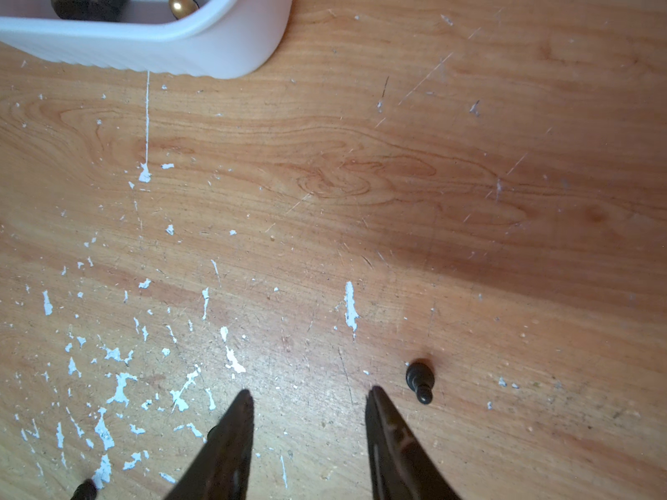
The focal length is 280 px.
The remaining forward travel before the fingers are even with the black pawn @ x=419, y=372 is 5.2 cm.
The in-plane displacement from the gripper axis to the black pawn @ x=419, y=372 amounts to 6.1 cm right and 4.6 cm down.
